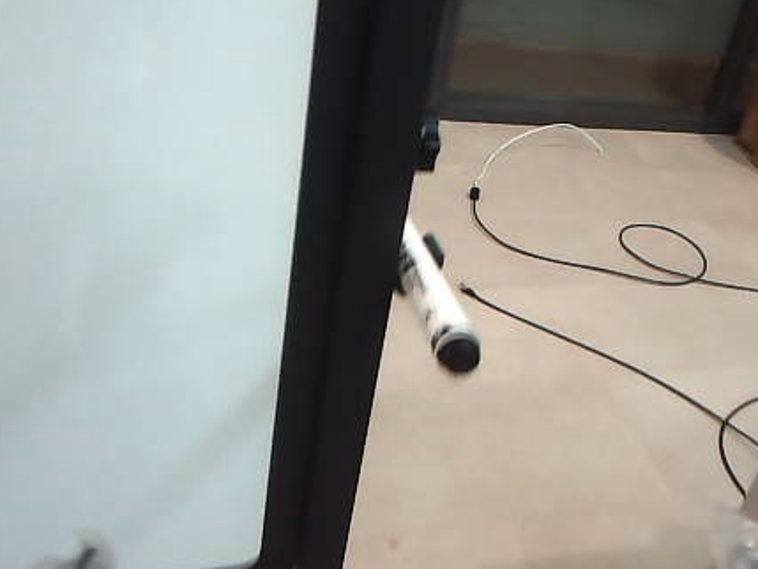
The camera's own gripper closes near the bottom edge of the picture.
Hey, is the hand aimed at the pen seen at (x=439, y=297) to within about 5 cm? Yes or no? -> no
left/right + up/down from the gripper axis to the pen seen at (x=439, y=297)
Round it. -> The sideways and vertical offset from the gripper's axis to the pen seen at (x=439, y=297) is 1 cm to the left and 8 cm down.
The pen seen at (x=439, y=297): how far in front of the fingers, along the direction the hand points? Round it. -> The pen seen at (x=439, y=297) lies ahead of the gripper tips, along the gripper axis, by 17 cm.
